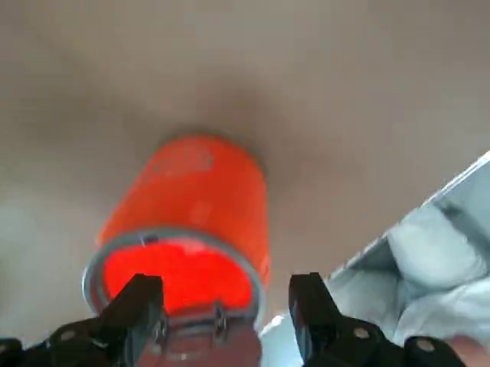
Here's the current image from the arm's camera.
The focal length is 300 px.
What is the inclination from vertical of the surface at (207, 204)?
11 deg.
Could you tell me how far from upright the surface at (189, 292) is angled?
47 deg.
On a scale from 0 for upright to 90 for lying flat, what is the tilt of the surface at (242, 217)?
6 deg.
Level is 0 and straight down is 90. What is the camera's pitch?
62 deg.
